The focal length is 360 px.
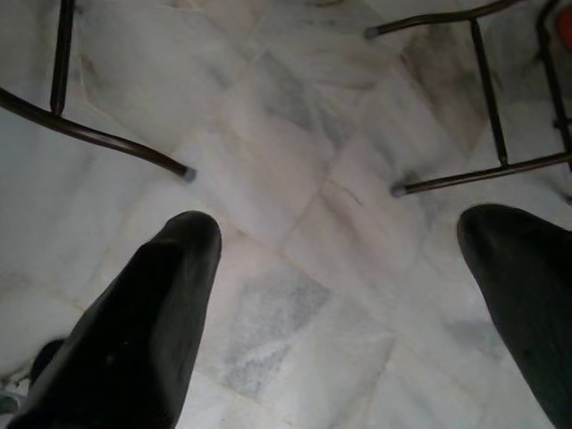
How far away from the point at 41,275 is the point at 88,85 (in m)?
0.347

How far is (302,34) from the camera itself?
33.34 inches

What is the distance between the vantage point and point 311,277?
2.380 ft

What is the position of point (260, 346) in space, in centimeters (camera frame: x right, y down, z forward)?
(-4.7, 25.0, 66.5)

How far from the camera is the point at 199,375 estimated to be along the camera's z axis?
0.619 m

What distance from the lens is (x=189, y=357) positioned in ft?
0.251

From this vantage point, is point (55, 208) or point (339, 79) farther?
point (339, 79)

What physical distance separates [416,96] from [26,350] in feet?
3.131

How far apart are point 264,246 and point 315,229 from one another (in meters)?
0.119

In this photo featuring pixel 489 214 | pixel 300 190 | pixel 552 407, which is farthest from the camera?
pixel 300 190

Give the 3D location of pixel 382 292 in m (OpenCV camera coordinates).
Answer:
(0.209, 0.178, 0.779)

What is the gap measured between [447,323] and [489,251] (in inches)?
33.07

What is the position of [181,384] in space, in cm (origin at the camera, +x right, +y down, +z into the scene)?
(-2.1, 3.6, 7.4)

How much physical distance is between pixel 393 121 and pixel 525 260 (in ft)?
2.821

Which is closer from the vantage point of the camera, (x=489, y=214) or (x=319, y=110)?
(x=489, y=214)

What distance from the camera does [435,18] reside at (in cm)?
83.6

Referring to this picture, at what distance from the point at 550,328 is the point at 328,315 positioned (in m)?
0.681

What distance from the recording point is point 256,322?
0.670 meters

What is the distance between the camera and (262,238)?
704 mm

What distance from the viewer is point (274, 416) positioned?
0.650 metres

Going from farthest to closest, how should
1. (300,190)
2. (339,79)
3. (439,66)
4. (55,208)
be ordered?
1. (439,66)
2. (339,79)
3. (300,190)
4. (55,208)

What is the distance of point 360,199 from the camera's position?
0.805 meters
